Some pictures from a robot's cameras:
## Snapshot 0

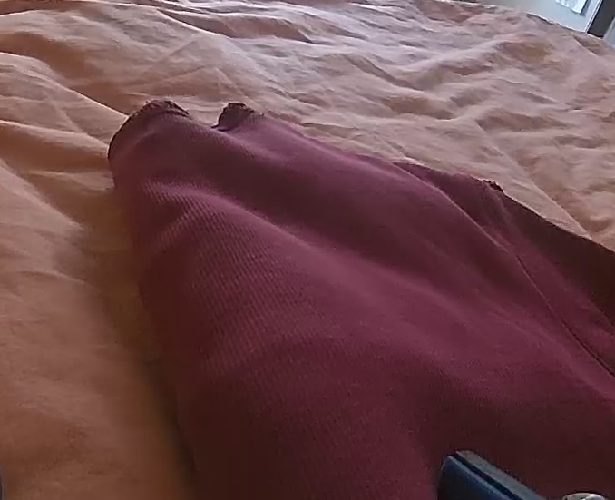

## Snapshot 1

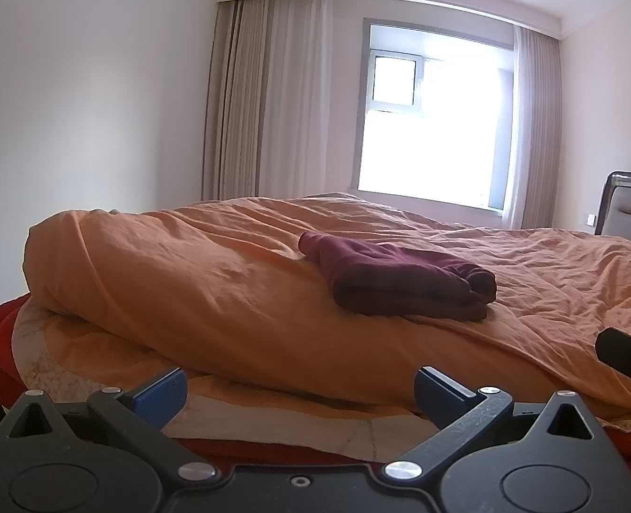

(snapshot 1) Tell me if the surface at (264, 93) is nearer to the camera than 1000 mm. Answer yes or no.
no
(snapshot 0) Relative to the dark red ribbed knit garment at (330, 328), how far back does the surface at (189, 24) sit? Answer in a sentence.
The surface at (189, 24) is farther from the camera than the dark red ribbed knit garment at (330, 328) by 304 mm.
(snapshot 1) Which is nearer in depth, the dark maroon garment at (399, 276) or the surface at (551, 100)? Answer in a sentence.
Comparing the dark maroon garment at (399, 276) with the surface at (551, 100), the nearer to the camera is the dark maroon garment at (399, 276).
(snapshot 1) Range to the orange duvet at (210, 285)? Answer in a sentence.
Along the camera's viewing axis, the orange duvet at (210, 285) is 425 mm out.
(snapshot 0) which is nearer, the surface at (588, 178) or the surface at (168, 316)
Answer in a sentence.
Comparing how far the surface at (588, 178) and the surface at (168, 316) are from the camera, the nearer is the surface at (168, 316).
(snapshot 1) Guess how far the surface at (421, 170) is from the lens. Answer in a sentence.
The distance between the lens and the surface at (421, 170) is 3493 mm.
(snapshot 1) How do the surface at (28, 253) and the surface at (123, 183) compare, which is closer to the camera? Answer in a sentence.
The nearer to the camera, of the surface at (28, 253) and the surface at (123, 183), is the surface at (28, 253).
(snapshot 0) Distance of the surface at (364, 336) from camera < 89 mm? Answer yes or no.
no
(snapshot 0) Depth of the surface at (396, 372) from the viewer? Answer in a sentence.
The depth of the surface at (396, 372) is 165 mm.
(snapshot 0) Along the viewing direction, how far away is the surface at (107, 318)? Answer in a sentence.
The distance from the camera to the surface at (107, 318) is 198 mm.
